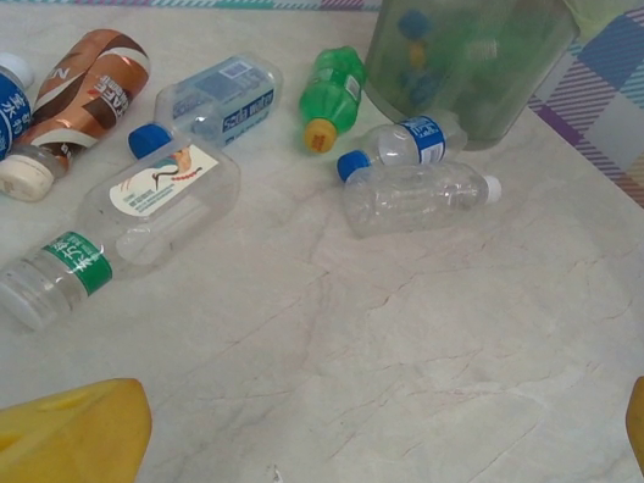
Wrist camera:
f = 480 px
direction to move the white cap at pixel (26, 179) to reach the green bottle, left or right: right
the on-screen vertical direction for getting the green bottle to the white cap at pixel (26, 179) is down
